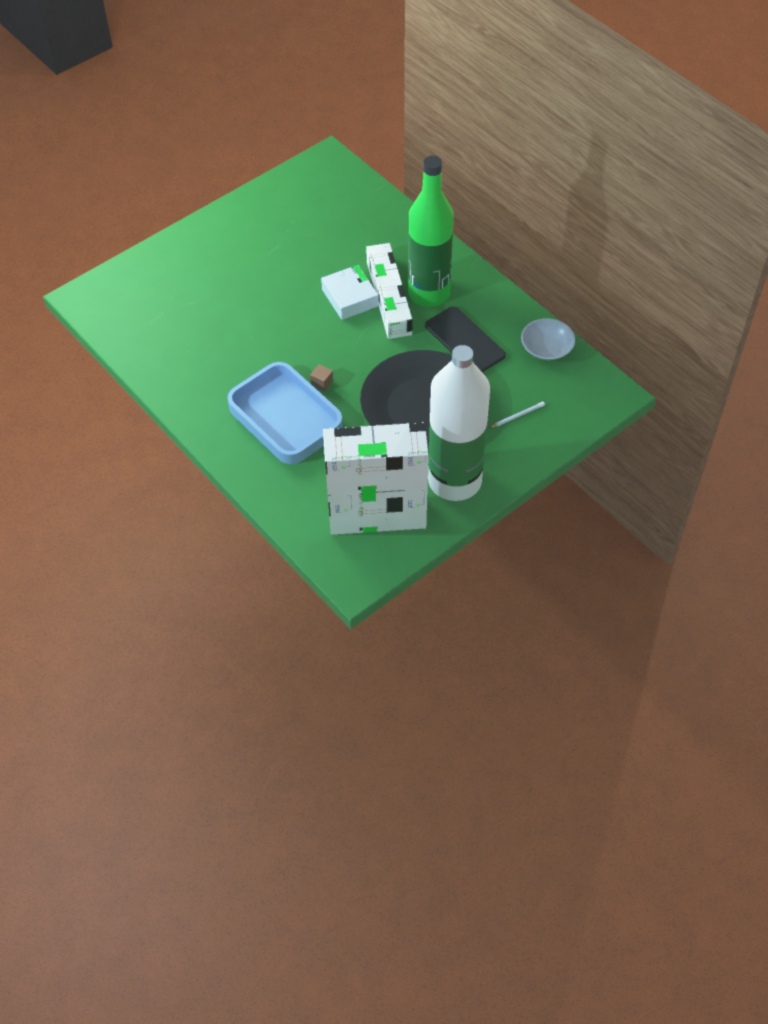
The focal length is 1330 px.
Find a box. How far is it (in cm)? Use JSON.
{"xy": [376, 477], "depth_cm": 199.4}
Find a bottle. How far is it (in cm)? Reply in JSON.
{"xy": [458, 427], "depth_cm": 198.9}
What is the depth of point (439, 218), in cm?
222.4
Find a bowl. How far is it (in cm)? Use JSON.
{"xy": [548, 339], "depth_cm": 233.6}
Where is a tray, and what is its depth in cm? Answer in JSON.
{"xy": [284, 412], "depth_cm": 225.0}
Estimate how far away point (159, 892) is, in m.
2.538
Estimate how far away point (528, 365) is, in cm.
230.8
